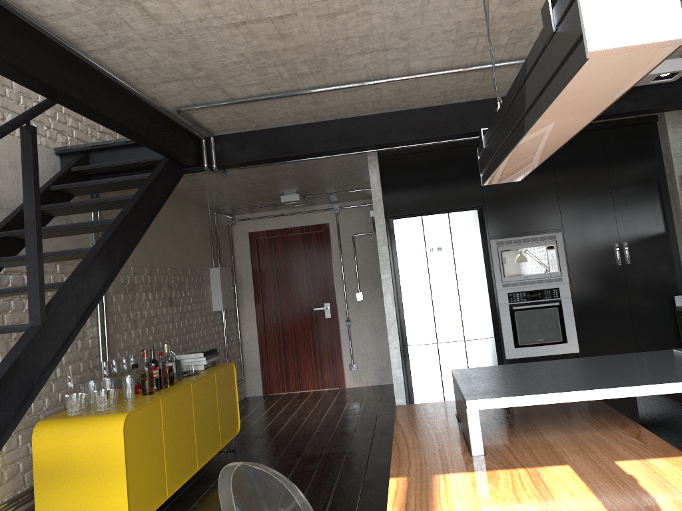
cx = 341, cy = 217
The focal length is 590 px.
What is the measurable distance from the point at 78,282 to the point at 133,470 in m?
1.43

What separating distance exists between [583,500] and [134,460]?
2.69 metres

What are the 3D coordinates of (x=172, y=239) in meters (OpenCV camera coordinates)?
(-1.73, 0.23, 6.03)

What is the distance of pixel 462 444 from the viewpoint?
2195 mm

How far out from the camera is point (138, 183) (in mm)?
3714

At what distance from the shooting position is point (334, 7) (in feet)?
7.79

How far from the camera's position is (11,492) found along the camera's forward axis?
3309 mm

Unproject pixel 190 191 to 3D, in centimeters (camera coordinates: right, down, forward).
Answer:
(-155, -26, 608)

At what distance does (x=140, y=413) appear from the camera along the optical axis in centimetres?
355

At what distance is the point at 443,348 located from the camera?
4863 millimetres

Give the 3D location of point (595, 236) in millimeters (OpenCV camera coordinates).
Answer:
(2087, 158, 4828)

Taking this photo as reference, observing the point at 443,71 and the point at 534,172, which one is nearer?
the point at 443,71

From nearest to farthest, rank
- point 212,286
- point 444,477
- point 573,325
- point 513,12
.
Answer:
point 444,477
point 513,12
point 573,325
point 212,286

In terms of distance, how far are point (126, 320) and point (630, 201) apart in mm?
4258

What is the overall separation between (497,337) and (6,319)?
3.66 metres

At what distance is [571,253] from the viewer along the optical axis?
15.9 feet

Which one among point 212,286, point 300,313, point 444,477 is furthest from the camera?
point 300,313

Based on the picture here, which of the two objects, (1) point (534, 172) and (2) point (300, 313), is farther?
(2) point (300, 313)

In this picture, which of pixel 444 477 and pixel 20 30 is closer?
pixel 444 477

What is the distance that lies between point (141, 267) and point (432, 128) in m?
2.95

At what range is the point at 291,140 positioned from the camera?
4.00 metres

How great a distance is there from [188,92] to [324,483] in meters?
2.81

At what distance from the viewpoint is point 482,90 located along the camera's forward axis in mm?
3700
